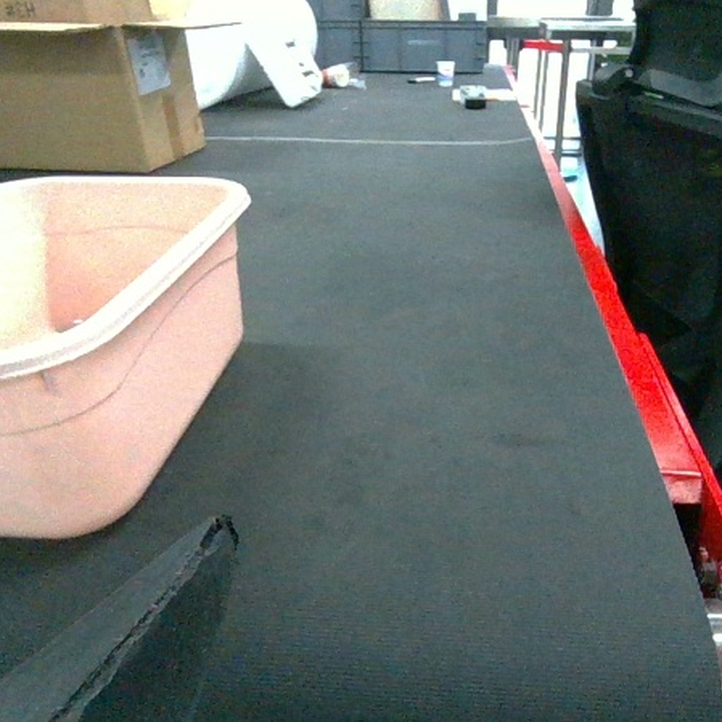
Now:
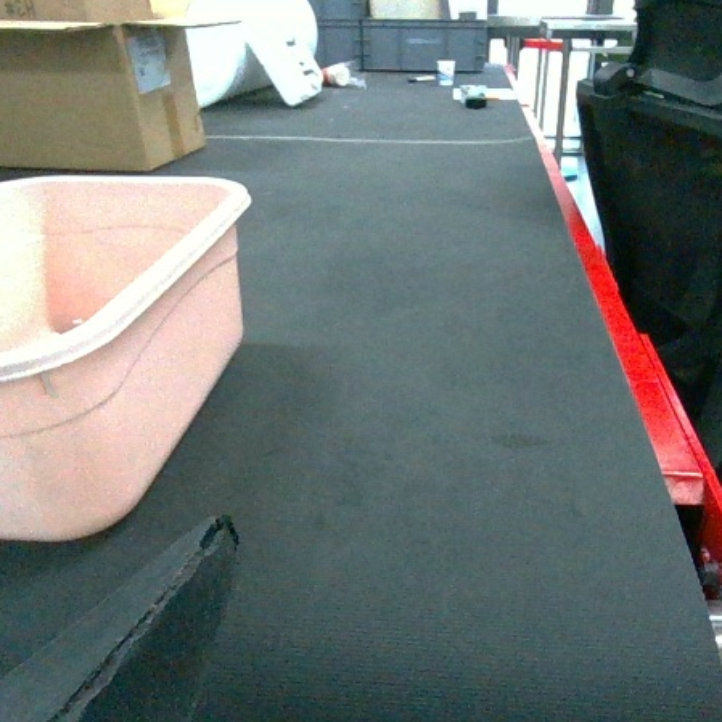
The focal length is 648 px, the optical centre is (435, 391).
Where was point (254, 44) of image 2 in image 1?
[254, 45]
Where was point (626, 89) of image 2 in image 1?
[625, 89]
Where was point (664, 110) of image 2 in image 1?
[663, 110]
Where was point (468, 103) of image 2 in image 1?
[468, 104]
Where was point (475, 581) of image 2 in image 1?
[474, 579]
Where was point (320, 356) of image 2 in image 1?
[320, 355]
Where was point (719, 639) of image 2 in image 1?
[717, 637]
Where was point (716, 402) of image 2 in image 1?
[715, 401]
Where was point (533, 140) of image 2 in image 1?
[532, 141]
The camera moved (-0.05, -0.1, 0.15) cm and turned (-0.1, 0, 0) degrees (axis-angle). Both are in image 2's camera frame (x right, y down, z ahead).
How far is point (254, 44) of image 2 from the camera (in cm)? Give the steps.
Match in image 1: (254, 45)
Lens distortion: small
With the camera's turn undone = (254, 45) rotated by (0.1, 0, 0) degrees = (254, 44)
Disparity in x = 254 - 254 = 0 px, too small to triangulate
Estimated depth ≈ 176.1 cm
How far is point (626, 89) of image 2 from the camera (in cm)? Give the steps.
Match in image 1: (625, 89)
Lens distortion: small
With the camera's turn undone = (625, 89) rotated by (0.1, 0, 0) degrees = (625, 88)
Disparity in x = 625 - 626 = -1 px, too small to triangulate
Estimated depth ≈ 92.3 cm
